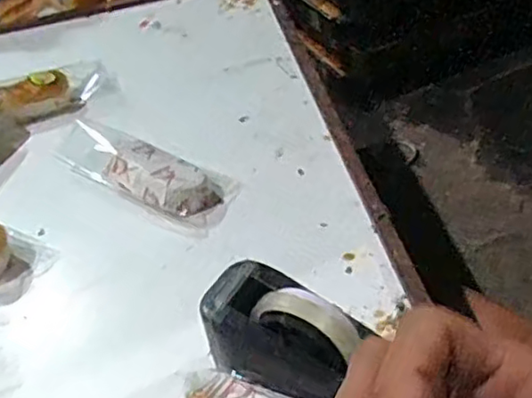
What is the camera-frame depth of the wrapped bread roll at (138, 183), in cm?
74.5
